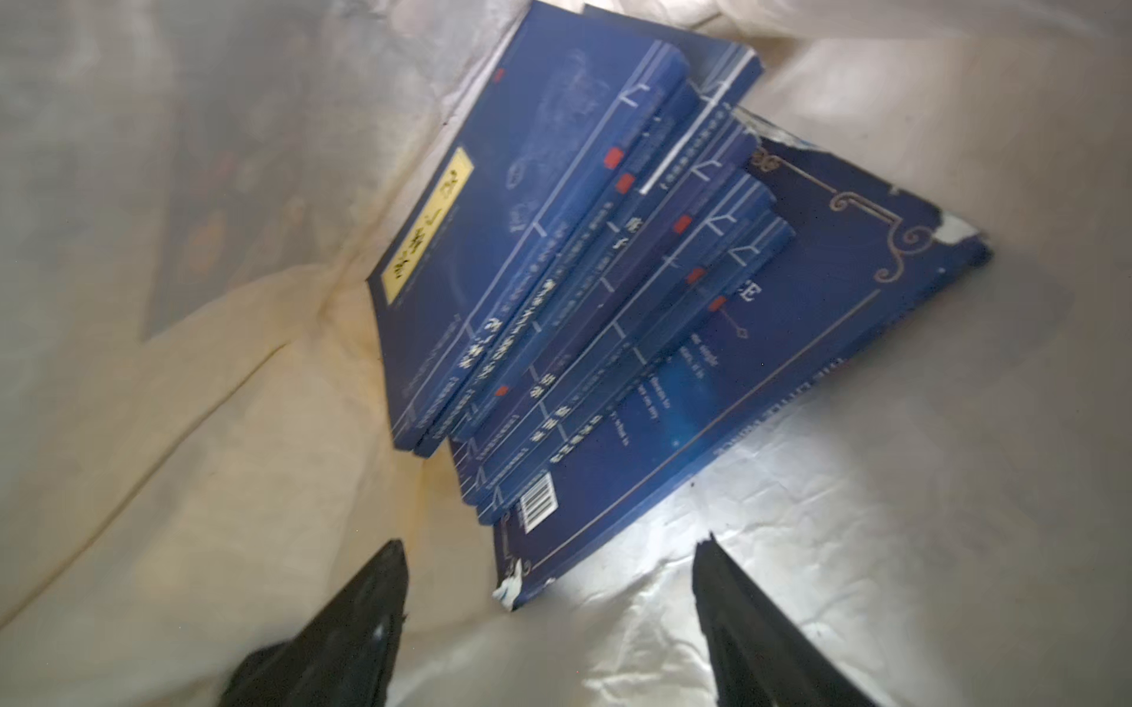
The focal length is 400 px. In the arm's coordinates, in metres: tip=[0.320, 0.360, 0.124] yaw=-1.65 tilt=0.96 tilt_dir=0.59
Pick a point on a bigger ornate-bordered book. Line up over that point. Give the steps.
Bigger ornate-bordered book: pixel (815, 343)
Where the gripper would land: (694, 523)
Gap right in the image ≈ 0.048 m
Gap up in the image ≈ 0.059 m
Image right, in the arm's axes = (cos(yaw), sin(yaw)) = (cos(-1.65), sin(-1.65)) = (-0.079, -0.997)
Image up, in the arm's axes = (-sin(yaw), cos(yaw)) = (0.997, -0.079)
Move = gap right × image right + gap up × image up = 0.048 × (-0.079, -0.997) + 0.059 × (0.997, -0.079) = (0.055, -0.053) m
New position = tip + move = (0.320, 0.360) + (0.055, -0.053) = (0.375, 0.307) m
Length of the move = √(0.055² + (-0.053)²) = 0.076 m
Lined up already (within 0.02 m)? 0.076 ≥ 0.02, so no
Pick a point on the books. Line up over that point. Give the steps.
Books: pixel (581, 275)
Where the gripper would land: (694, 523)
Gap right in the image ≈ -0.026 m
Gap up in the image ≈ 0.092 m
Image right, in the arm's axes = (cos(yaw), sin(yaw)) = (cos(-1.65), sin(-1.65)) = (-0.079, -0.997)
Image up, in the arm's axes = (-sin(yaw), cos(yaw)) = (0.997, -0.079)
Move = gap right × image right + gap up × image up = -0.026 × (-0.079, -0.997) + 0.092 × (0.997, -0.079) = (0.094, 0.019) m
New position = tip + move = (0.320, 0.360) + (0.094, 0.019) = (0.414, 0.379) m
Length of the move = √(0.094² + 0.019²) = 0.096 m
Lined up already (within 0.02 m)? 0.096 ≥ 0.02, so no
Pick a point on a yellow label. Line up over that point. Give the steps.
Yellow label: pixel (430, 225)
Where the gripper would land: (694, 523)
Gap right in the image ≈ -0.123 m
Gap up in the image ≈ 0.141 m
Image right, in the arm's axes = (cos(yaw), sin(yaw)) = (cos(-1.65), sin(-1.65)) = (-0.079, -0.997)
Image up, in the arm's axes = (-sin(yaw), cos(yaw)) = (0.997, -0.079)
Move = gap right × image right + gap up × image up = -0.123 × (-0.079, -0.997) + 0.141 × (0.997, -0.079) = (0.150, 0.111) m
New position = tip + move = (0.320, 0.360) + (0.150, 0.111) = (0.470, 0.471) m
Length of the move = √(0.150² + 0.111²) = 0.187 m
Lined up already (within 0.02 m)? 0.187 ≥ 0.02, so no
